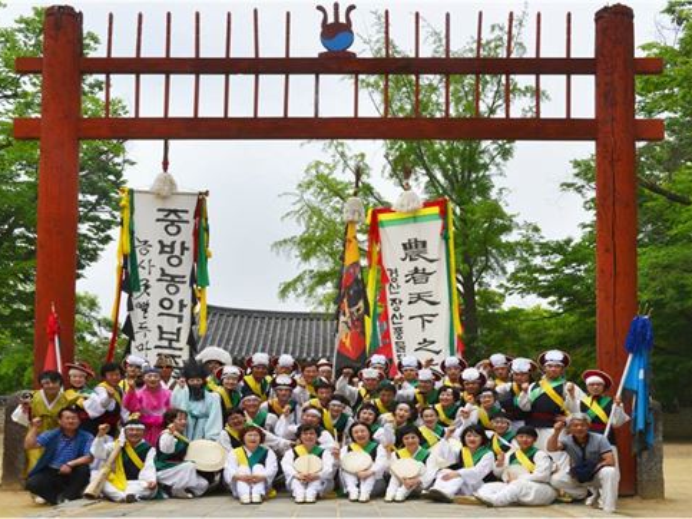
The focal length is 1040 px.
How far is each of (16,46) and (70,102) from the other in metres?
14.3

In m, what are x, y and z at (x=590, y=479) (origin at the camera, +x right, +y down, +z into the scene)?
(2.18, 1.95, 9.17)

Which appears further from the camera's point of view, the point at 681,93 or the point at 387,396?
the point at 681,93

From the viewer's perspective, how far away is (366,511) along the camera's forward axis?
8.47 metres

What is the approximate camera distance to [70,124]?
33.8 ft

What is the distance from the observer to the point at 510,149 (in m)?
23.2

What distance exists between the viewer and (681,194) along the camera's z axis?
21326 millimetres

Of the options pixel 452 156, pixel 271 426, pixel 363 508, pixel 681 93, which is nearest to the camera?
pixel 363 508

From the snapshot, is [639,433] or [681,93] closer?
[639,433]

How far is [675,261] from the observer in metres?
20.3

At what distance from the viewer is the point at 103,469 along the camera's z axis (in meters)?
9.13

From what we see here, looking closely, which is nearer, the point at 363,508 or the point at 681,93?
the point at 363,508

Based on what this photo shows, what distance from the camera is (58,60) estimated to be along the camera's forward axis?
10.3 m

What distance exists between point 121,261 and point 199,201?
41.0 inches

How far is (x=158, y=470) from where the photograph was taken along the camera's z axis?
9435 mm

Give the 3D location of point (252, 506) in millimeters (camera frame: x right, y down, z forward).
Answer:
(-790, 2098, 8799)

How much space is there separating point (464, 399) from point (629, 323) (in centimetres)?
184

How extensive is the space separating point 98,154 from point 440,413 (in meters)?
17.1

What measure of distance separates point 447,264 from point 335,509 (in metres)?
4.69

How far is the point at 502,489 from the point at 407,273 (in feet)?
13.8

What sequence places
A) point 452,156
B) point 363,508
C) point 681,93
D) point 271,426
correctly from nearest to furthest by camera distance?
point 363,508, point 271,426, point 681,93, point 452,156

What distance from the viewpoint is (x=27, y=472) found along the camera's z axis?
372 inches

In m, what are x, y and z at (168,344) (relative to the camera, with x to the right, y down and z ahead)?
(-1.83, 0.88, 10.70)
